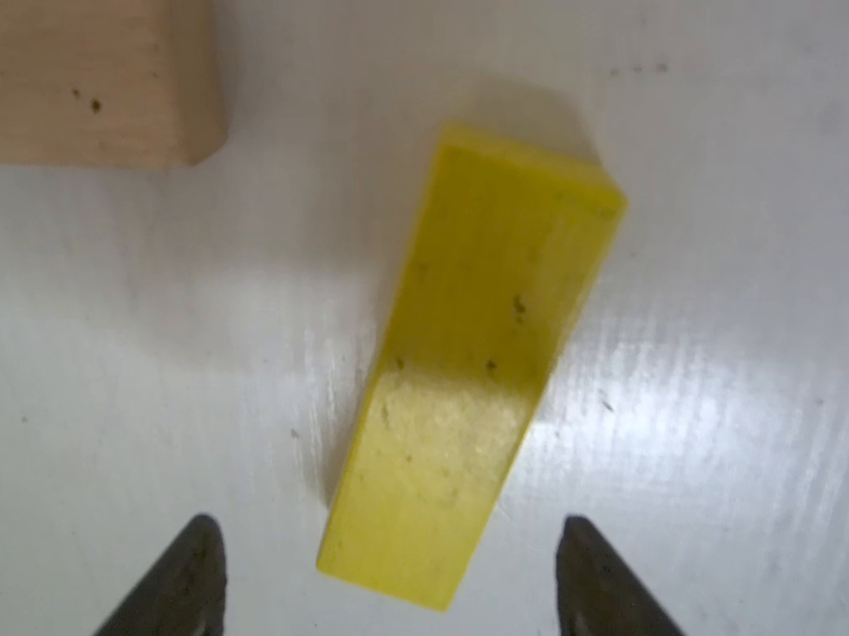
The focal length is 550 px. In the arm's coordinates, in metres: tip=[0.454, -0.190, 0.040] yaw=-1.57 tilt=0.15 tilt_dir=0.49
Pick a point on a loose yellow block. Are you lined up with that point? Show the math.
Loose yellow block: pixel (484, 343)
Spot straight below the gripper: (393, 517)
Offset right in the image ≈ 0.014 m
Offset up in the image ≈ 0.036 m
Image right, in the arm's axes = (cos(yaw), sin(yaw)) = (cos(-1.57), sin(-1.57)) = (0.001, -1.000)
Image up, in the arm's axes = (-sin(yaw), cos(yaw)) = (1.000, 0.001)
Move = offset right * image right + offset up * image up = 0.014 * (0.001, -1.000) + 0.036 * (1.000, 0.001) = (0.036, -0.014) m
New position = tip + move = (0.454, -0.190) + (0.036, -0.014) = (0.490, -0.204) m
Distance to move = sqrt(0.036^2 + (-0.014)^2) = 0.039 m
Lined up (within 0.02 m)? 0.039 >= 0.02, so no
